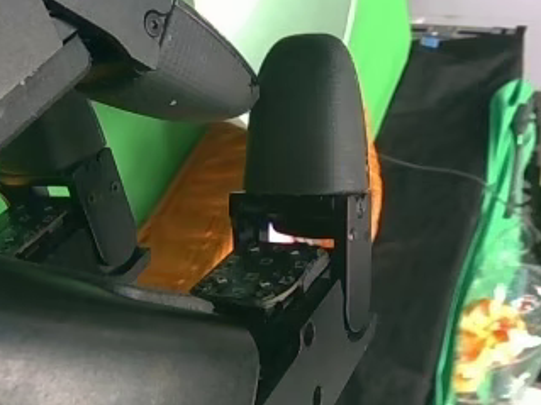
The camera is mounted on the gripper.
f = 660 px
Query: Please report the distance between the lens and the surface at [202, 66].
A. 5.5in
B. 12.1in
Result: A
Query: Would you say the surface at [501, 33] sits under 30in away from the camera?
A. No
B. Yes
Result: A
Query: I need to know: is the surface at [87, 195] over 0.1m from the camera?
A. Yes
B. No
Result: A
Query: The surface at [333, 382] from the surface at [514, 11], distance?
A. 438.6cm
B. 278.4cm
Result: B
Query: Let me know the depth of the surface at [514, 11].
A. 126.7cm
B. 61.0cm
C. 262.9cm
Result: C
